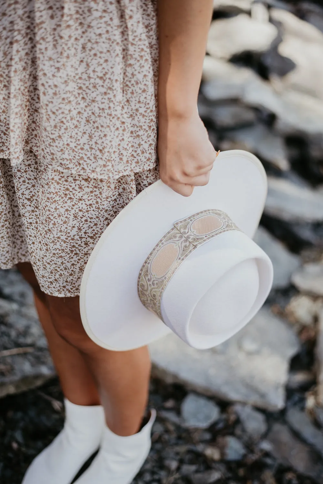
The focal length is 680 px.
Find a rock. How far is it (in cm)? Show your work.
Position in the image: (234, 363)
Endpoints: (154, 368), (296, 352)
Span in pixels = √((296 − 154)² + (368 − 352)²) = 143 px
Physical span ≈ 35.0 cm
Distance from the camera = focal length × physical span ÷ span in pixels = 680 × 35.0 ÷ 143 = 166.4 cm
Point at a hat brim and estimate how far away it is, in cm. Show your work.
Position in the image: (142, 236)
Endpoints: (84, 327), (249, 153)
Span in pixels = √((249 − 84)² + (327 − 153)²) = 240 px
Physical span ≈ 36.9 cm
Distance from the camera = focal length × physical span ÷ span in pixels = 680 × 36.9 ÷ 240 = 104.5 cm
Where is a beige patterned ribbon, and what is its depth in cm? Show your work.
Position in the image: (177, 252)
Endpoints: (139, 297), (216, 210)
Span in pixels = √((216 − 139)² + (297 − 210)²) = 116 px
Physical span ≈ 17.5 cm
Distance from the camera = focal length × physical span ÷ span in pixels = 680 × 17.5 ÷ 116 = 102.6 cm
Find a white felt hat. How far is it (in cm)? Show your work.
Position in the image: (181, 262)
Endpoints: (93, 339), (265, 187)
Span in pixels = √((265 − 93)² + (339 − 187)²) = 230 px
Physical span ≈ 34.6 cm
Distance from the camera = focal length × physical span ÷ span in pixels = 680 × 34.6 ÷ 230 = 102.3 cm
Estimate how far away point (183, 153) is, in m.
0.961
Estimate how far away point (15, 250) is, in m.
1.167
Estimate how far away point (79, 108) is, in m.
0.924
